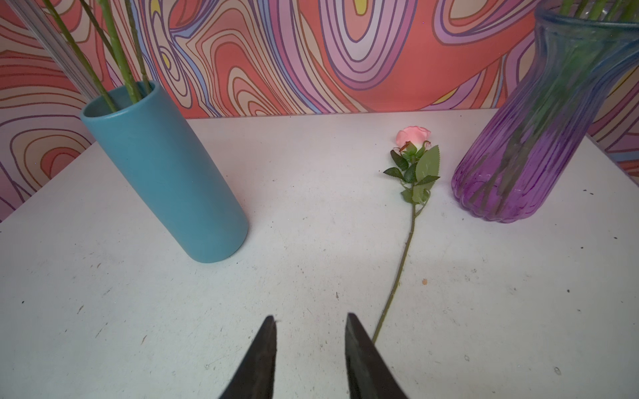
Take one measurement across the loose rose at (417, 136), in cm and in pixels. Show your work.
Physical size ≈ 5.8 cm
Edge pixels: (396, 140), (430, 134)
Size in the image = √((430 − 396)² + (140 − 134)²) = 35 px
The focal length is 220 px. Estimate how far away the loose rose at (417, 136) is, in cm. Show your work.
Depth = focal length × physical size ÷ size in the image = 220 × 5.8 ÷ 35 = 36.5 cm
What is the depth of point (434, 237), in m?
0.312
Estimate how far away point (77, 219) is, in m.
0.431
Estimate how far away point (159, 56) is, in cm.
56.5
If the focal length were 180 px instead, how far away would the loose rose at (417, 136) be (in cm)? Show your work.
Depth = focal length × physical size ÷ size in the image = 180 × 5.8 ÷ 35 = 29.8 cm
